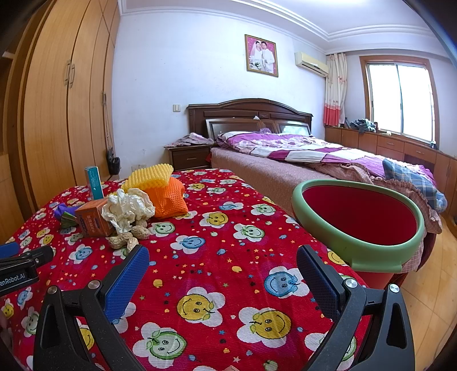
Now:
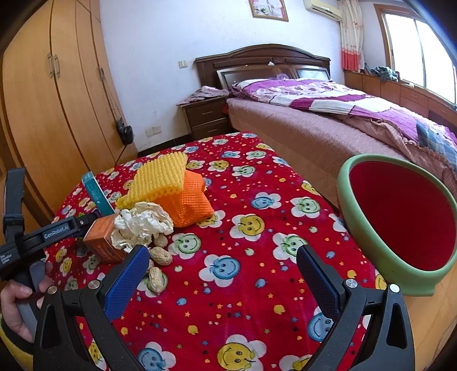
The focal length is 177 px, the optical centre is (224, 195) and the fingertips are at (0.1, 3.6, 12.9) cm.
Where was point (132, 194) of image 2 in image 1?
[126, 184]
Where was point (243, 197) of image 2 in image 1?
[213, 204]
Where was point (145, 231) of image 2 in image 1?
[132, 210]
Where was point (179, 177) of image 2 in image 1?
[166, 175]
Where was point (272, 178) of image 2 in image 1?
[239, 194]
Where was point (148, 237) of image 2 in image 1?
[132, 215]
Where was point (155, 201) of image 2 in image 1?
[144, 190]
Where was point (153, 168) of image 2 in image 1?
[146, 171]
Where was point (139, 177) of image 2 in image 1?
[133, 176]
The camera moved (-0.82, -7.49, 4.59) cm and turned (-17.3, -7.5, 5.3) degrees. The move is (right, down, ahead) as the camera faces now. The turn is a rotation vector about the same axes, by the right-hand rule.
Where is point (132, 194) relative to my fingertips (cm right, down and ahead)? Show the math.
Match in image 1: (126, 184)
Lens distortion: large, but it has little effect on this depth
Corrected for the turn = (126, 184) rotated by (17.3, 7.5, -5.3) degrees = (147, 138)
Disparity in y = 138 - 194 = -56 px
Pixels from centre = 138 - 195 = -57 px
Depth = (focal length · move down - pixels from centre · move ahead) / disparity = (177 · (-7.49) - (-57) · 4.59) / (-56) = (-1325.73 - (-261.63)) / (-56) = -1064.1 / (-56) = 19.0 cm
Right of the camera ≈ -10.9 cm
Down from the camera ≈ -0.1 cm
From the fingertips = (right, down, depth) - fingertips = (-10.9, -0.1, 19.0) - (0.1, 3.6, 12.9) = (-11.0, -3.7, 6.1) cm
Between the fingers? no
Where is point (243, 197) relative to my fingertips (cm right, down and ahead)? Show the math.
Match in image 1: (213, 204)
Lens distortion: small
Corrected for the turn = (213, 204) rotated by (17.3, 7.5, -5.3) degrees = (235, 150)
Disparity in y = 150 - 197 = -47 px
Pixels from centre = 150 - 195 = -45 px
Depth = (focal length · move down - pixels from centre · move ahead) / disparity = (177 · (-7.49) - (-45) · 4.59) / (-47) = (-1325.73 - (-206.55)) / (-47) = -1119.18 / (-47) = 23.8 cm
Right of the camera = (x - centre x) · depth / focal length = (243 - 224) · 23.8 / 177 = 2.6 cm
Down from the camera = (y - centre y) · depth / focal length = (197 - 195) · 23.8 / 177 = 0.3 cm
From the fingertips = (right, down, depth) - fingertips = (2.6, 0.3, 23.8) - (0.1, 3.6, 12.9) = (2.5, -3.3, 10.9) cm
Between the fingers? no
